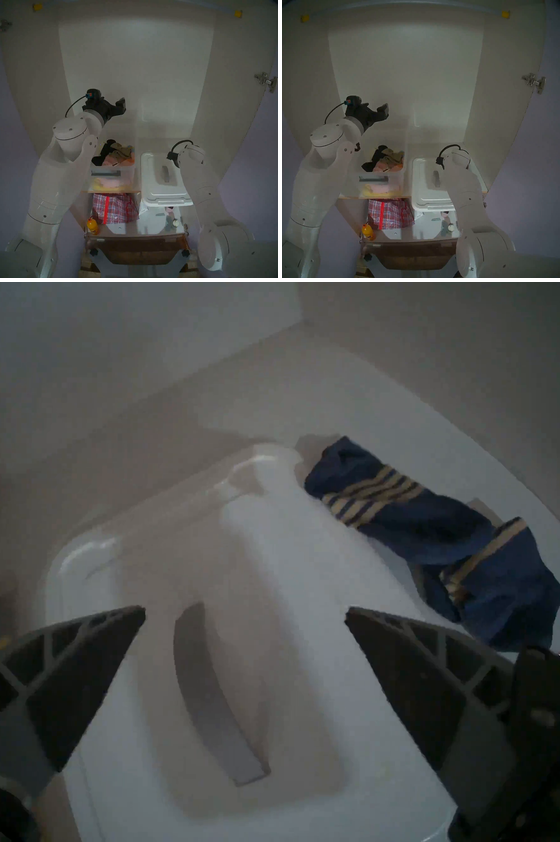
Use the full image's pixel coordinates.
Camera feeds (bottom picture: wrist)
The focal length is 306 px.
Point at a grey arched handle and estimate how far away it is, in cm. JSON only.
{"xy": [217, 697], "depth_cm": 17.7}
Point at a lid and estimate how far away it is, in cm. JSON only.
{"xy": [287, 565], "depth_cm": 24.8}
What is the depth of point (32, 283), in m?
0.281
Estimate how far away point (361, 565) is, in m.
0.233
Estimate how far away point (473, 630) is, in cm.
19.0
